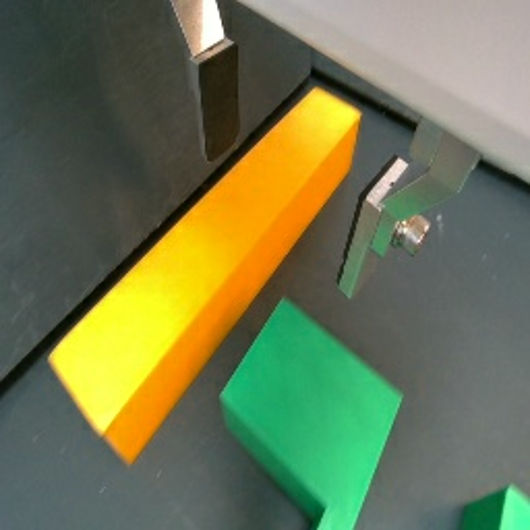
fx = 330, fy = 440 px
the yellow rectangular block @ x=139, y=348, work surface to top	1.4 in
